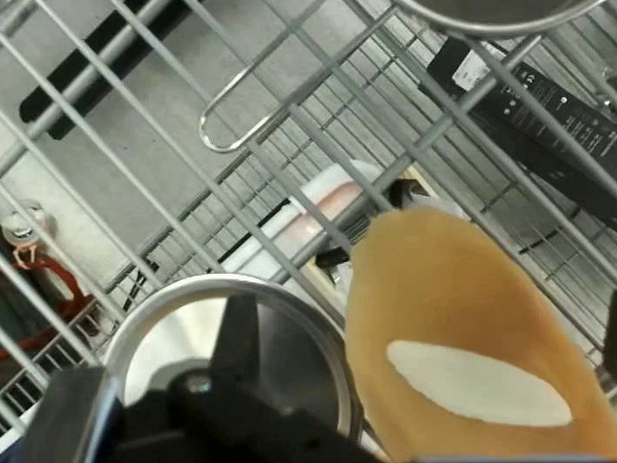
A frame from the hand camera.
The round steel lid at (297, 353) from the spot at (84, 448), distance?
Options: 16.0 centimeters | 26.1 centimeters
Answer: 16.0 centimeters
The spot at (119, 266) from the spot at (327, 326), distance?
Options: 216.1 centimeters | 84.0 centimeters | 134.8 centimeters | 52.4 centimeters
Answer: 84.0 centimeters
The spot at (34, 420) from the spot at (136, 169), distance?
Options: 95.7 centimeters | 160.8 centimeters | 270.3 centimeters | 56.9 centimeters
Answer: 95.7 centimeters
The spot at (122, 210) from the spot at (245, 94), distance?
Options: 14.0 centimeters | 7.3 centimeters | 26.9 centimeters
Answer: 26.9 centimeters
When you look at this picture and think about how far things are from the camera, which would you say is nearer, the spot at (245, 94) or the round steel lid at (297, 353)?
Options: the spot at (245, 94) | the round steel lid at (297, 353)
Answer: the round steel lid at (297, 353)
